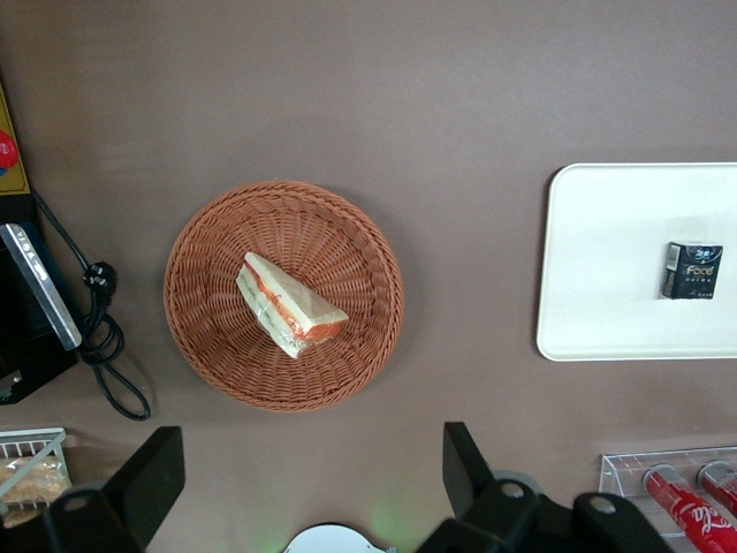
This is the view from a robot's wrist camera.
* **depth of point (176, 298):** 54.4 centimetres
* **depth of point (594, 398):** 64.0 centimetres
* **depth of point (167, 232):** 57.3 centimetres
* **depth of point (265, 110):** 53.8 centimetres
